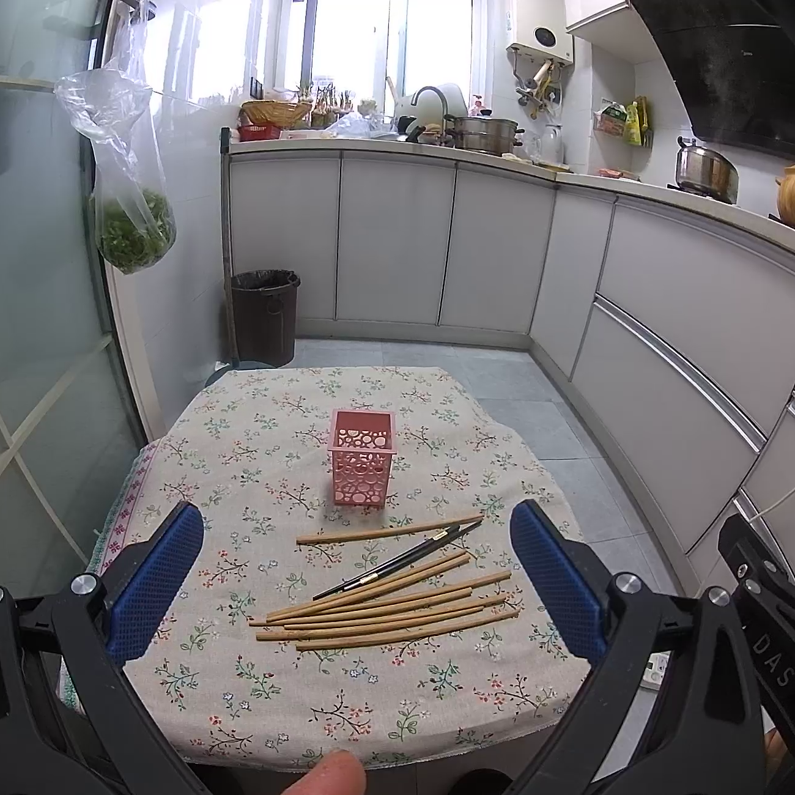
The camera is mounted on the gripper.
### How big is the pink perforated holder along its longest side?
12.4cm.

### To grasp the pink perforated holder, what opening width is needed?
7.1cm.

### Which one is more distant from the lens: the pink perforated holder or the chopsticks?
The pink perforated holder.

